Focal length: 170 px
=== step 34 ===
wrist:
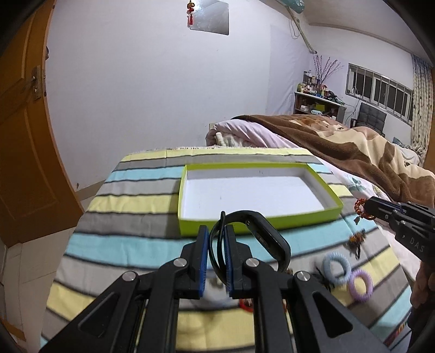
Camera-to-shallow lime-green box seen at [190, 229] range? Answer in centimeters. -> 21.7
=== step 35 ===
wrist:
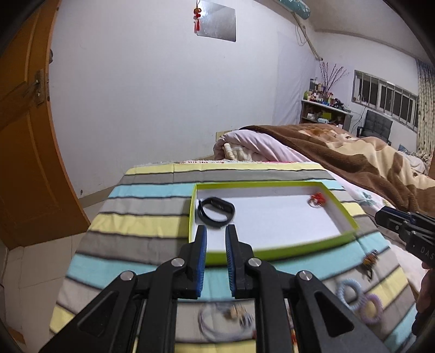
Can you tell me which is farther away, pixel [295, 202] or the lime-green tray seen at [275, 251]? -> pixel [295, 202]
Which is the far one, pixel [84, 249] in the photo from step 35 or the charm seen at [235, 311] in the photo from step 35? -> pixel [84, 249] in the photo from step 35
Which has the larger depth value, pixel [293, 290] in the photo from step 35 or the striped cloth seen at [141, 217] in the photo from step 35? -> striped cloth seen at [141, 217] in the photo from step 35
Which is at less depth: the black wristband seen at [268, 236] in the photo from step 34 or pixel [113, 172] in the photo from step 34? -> black wristband seen at [268, 236] in the photo from step 34
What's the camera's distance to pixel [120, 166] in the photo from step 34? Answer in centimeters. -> 38.9
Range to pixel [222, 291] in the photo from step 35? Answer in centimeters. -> 17.2
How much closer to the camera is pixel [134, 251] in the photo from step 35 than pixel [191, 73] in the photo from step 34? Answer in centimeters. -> 87.2
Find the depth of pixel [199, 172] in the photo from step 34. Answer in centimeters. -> 33.6
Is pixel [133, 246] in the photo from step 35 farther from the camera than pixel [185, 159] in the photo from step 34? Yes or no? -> no
